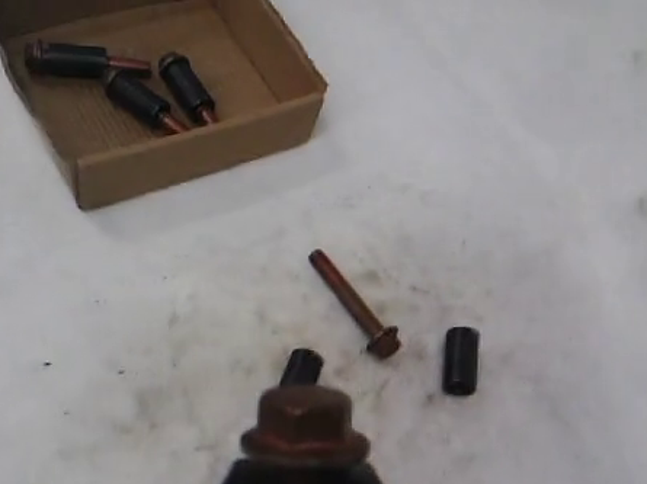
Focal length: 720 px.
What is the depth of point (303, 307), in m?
0.394
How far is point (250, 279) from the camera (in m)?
0.398
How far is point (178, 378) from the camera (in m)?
0.361
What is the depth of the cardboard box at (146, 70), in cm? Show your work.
True size ≈ 16.3 cm
Edges: (27, 107), (286, 28)
Apparent size = √((286 − 27)² + (107 − 28)²) = 271 px
Distance = focal length × true size / apparent size = 720 × 16.3 / 271 = 43.3 cm
